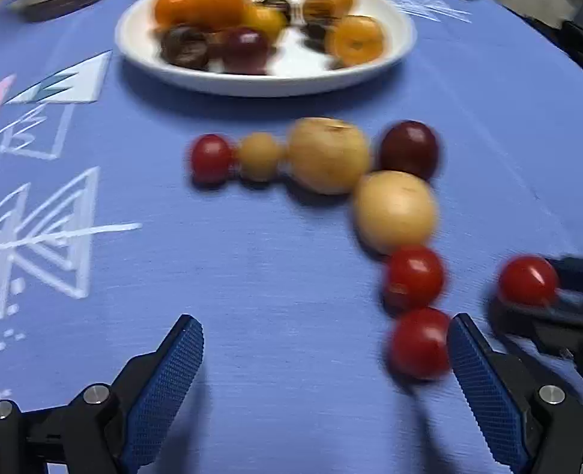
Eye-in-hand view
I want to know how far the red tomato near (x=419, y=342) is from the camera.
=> 5.3 in
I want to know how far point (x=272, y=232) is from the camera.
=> 7.4 in
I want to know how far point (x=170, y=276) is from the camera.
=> 6.7 in
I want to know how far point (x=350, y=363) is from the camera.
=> 5.9 in
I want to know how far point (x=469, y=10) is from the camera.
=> 16.8 in
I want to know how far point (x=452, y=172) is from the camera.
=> 8.7 in
